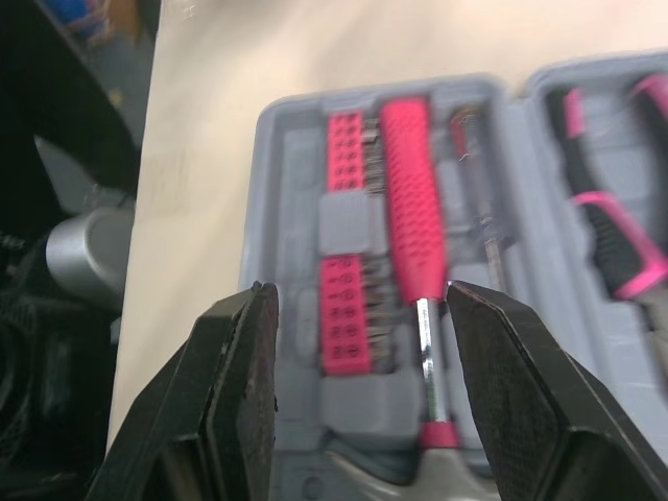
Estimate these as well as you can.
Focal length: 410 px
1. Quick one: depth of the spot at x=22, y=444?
10.8 inches
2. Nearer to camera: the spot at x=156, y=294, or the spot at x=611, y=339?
The spot at x=611, y=339
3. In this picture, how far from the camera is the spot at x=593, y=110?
6.9 inches
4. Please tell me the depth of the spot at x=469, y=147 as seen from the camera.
7.1 inches
